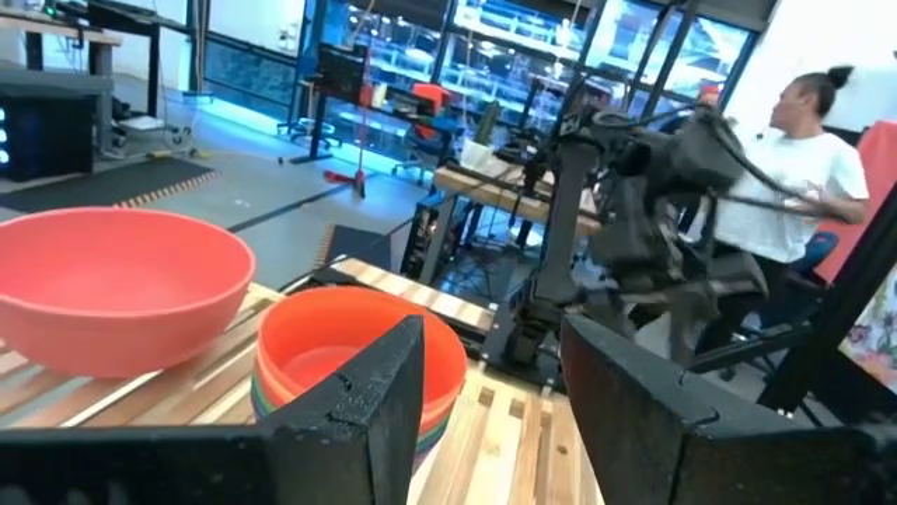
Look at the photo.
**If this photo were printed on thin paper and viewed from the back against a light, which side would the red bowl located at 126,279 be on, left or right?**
Right

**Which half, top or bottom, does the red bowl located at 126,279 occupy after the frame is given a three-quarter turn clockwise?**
Bottom

